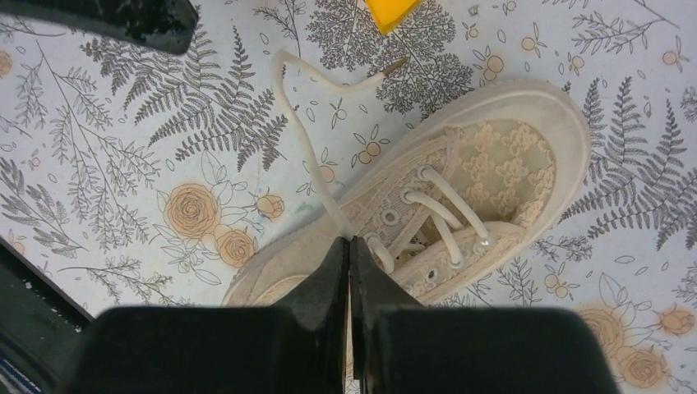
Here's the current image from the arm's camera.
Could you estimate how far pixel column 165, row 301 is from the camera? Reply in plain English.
25.9cm from the camera.
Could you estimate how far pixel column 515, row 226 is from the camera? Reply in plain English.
19.0cm from the camera.
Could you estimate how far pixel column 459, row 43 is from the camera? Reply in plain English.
23.1cm from the camera.
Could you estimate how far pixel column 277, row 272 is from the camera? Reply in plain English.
17.9cm from the camera.
